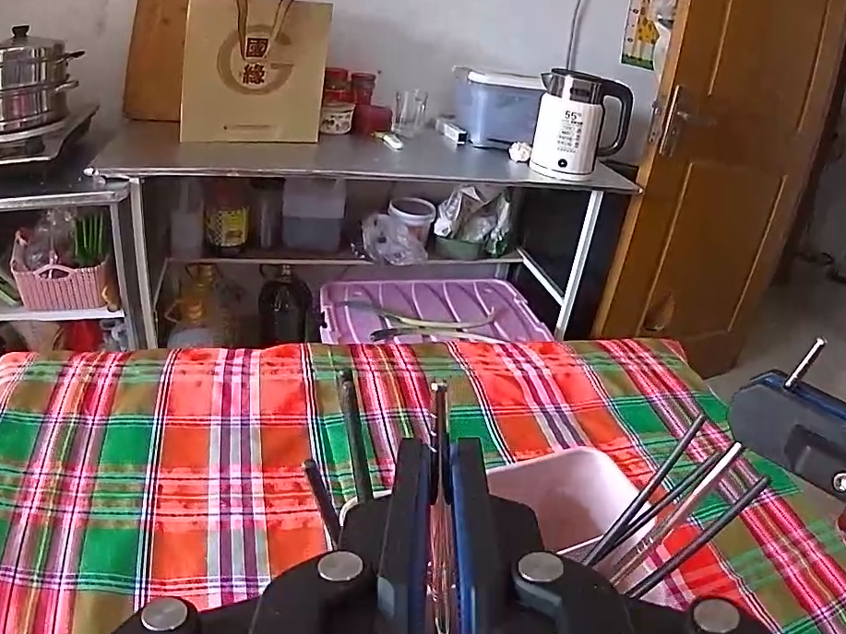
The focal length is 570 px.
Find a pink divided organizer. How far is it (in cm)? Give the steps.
Location: (452, 300)
Edge pixels: (321, 312), (531, 309)
Apparent size = sqrt((531 - 321)**2 + (312 - 309)**2) = 210 px
Physical size ~ 54.1 cm
Depth = focal length * physical size / apparent size = 570 * 54.1 / 210 = 146.8 cm
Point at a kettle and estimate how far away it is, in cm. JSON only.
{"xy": [570, 113], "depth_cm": 115.4}
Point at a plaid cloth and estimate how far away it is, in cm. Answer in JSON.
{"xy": [109, 484], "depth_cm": 37.1}
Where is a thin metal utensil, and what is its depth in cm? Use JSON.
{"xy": [616, 530], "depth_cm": 21.7}
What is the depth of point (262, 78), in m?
1.093
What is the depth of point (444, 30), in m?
1.401
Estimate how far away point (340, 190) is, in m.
1.405
